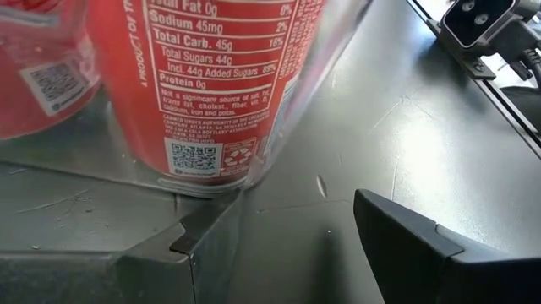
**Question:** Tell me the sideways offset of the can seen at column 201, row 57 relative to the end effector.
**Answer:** left: 1.1 in

